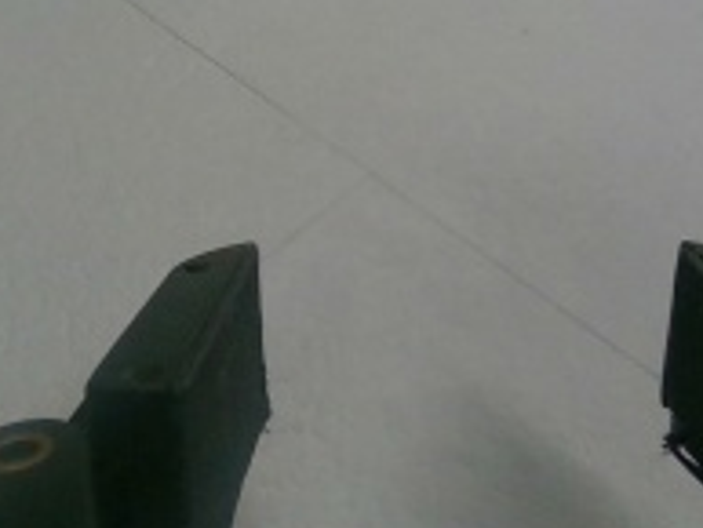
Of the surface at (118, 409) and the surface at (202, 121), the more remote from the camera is the surface at (202, 121).
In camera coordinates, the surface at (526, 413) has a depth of 13.9 centimeters.
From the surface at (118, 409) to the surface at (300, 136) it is 12.0 centimeters.
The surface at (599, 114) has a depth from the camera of 18.0 centimeters.
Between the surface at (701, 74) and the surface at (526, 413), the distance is 10.1 centimeters.
